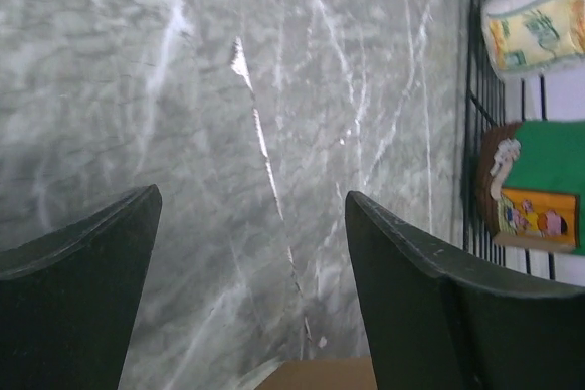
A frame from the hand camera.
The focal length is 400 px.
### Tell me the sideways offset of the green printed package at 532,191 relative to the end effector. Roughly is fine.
0.23 m to the right

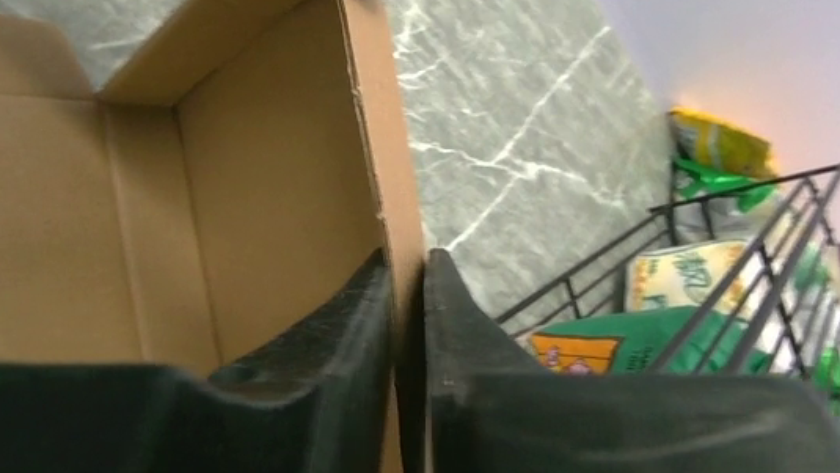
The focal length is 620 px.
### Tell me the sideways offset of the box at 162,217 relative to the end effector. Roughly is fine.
0.10 m to the left

